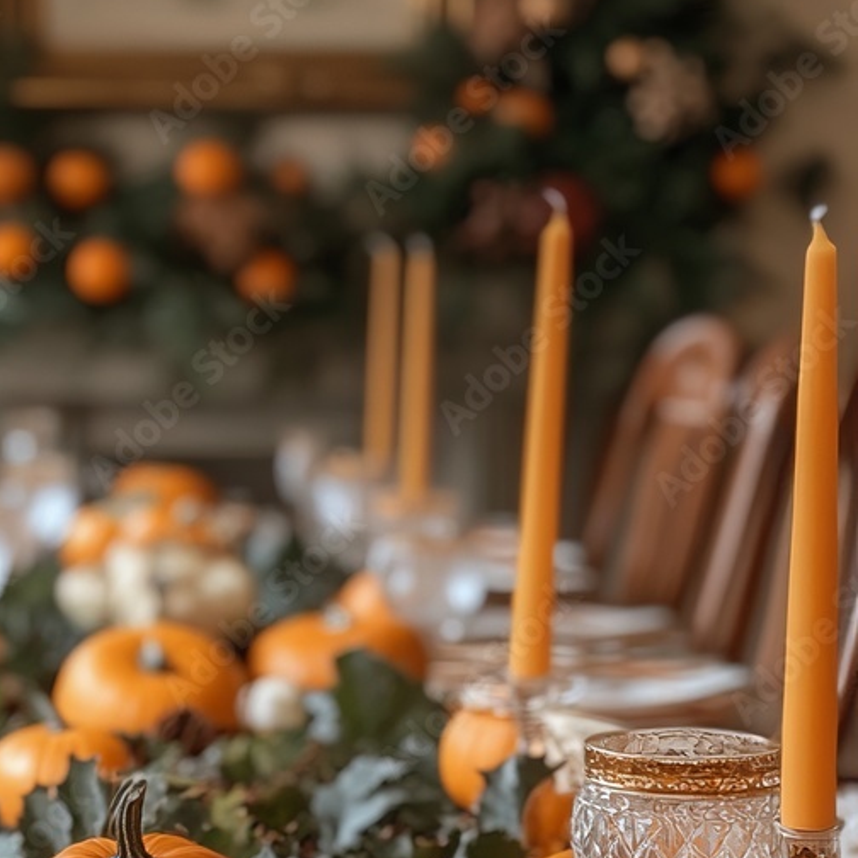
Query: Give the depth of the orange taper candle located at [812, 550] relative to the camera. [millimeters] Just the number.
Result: 1076
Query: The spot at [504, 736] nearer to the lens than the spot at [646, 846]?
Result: no
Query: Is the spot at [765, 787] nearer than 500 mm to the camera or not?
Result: no
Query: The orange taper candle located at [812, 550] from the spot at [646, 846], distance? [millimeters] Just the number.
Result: 113
